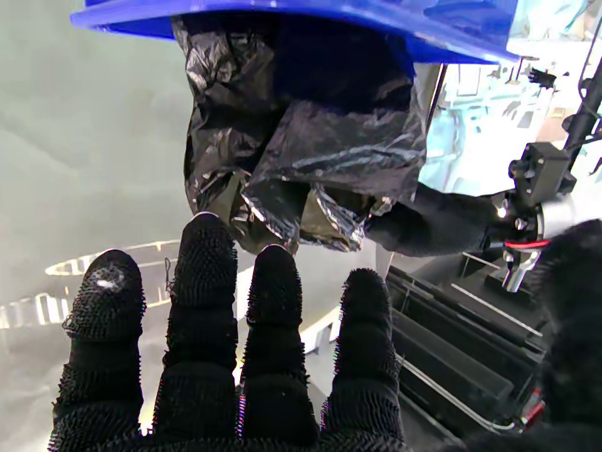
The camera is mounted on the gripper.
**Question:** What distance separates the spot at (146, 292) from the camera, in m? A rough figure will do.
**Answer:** About 0.63 m

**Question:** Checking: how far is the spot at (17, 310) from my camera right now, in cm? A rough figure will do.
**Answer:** About 50 cm

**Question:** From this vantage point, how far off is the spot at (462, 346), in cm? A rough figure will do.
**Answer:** About 326 cm

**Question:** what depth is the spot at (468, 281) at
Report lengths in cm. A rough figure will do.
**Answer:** About 424 cm

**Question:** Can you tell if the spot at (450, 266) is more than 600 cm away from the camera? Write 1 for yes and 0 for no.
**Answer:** 0

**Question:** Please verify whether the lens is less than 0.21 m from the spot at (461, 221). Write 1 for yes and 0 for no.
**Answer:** 0

